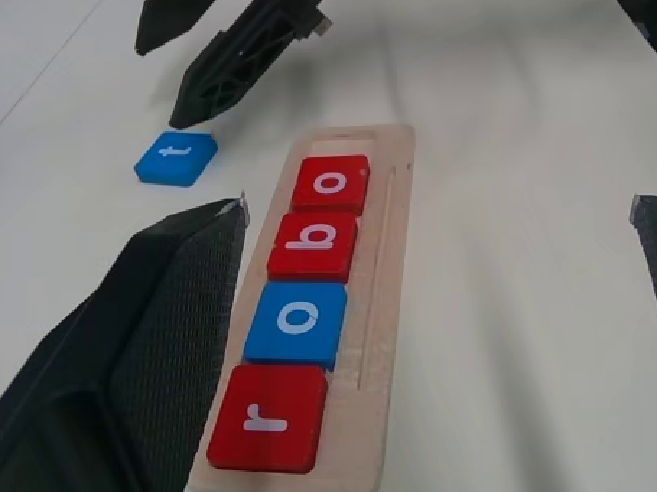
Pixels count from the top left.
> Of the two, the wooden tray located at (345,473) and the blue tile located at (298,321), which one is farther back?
blue tile
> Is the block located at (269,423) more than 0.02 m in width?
yes
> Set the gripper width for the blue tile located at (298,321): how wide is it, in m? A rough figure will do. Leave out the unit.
0.03
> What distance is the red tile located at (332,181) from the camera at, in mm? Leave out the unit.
272
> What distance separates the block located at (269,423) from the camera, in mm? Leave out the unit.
184
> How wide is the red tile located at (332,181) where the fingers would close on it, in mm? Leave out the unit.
34
